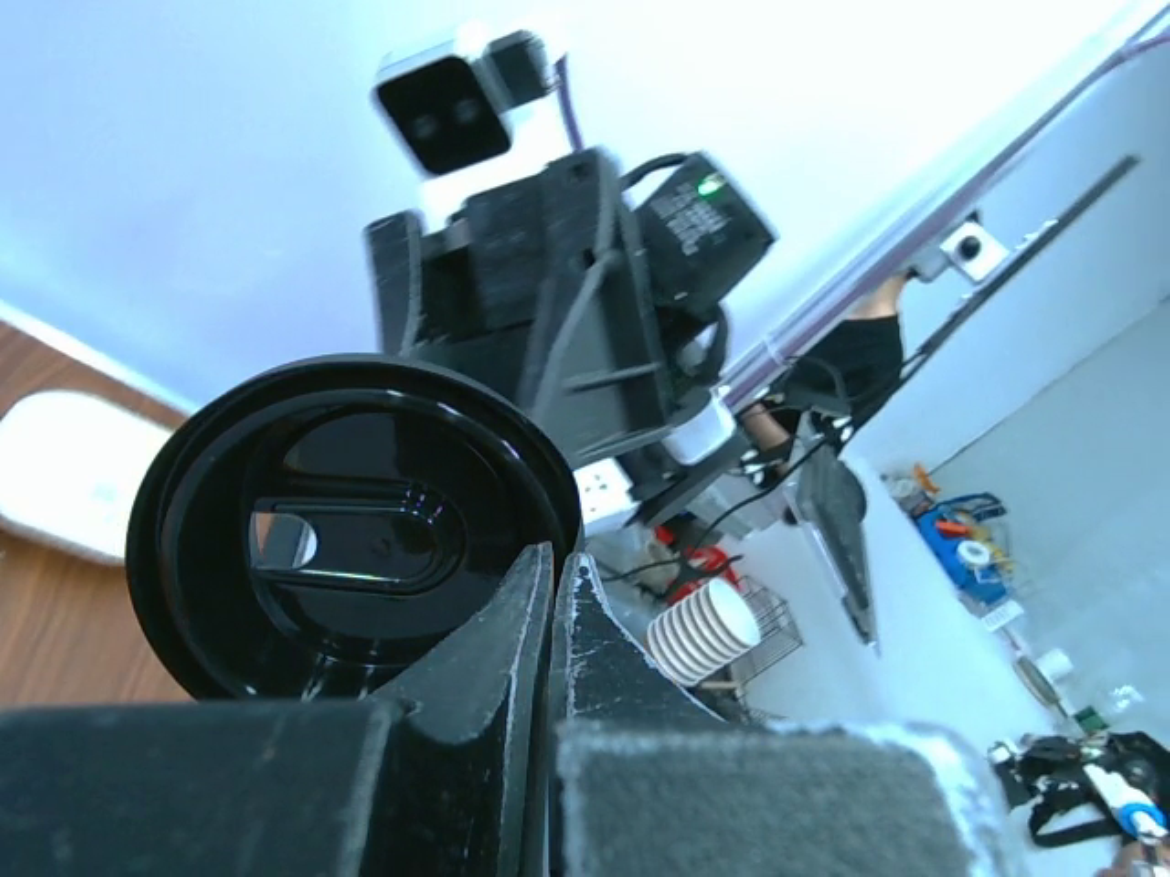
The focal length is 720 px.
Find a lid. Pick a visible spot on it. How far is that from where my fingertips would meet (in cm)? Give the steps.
Where the fingertips would meet: pixel (557, 562), depth ≈ 14.8 cm
Lid: pixel (348, 503), depth ≈ 14.8 cm
Forward = object depth - fingertip depth = 14.8 - 14.8 = 0.0 cm
Right of the fingertips ≈ -4.3 cm
Down from the fingertips ≈ -1.2 cm
Straight-line distance = sqrt(forward^2 + right^2 + down^2) = sqrt(0.0^2 + (-4.3)^2 + (-1.2)^2) = 4.5 cm
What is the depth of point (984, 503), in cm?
192.1
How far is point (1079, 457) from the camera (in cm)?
181.2
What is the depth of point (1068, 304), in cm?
176.4
